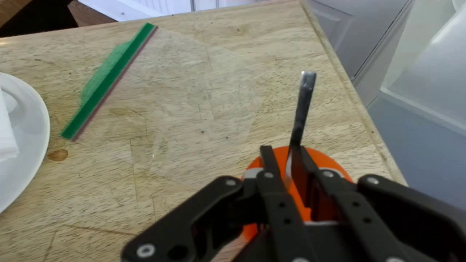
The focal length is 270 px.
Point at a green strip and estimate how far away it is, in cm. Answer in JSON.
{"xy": [99, 84], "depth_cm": 28.6}
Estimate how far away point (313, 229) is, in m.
0.09
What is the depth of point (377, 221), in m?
0.09
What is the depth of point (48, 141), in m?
0.24
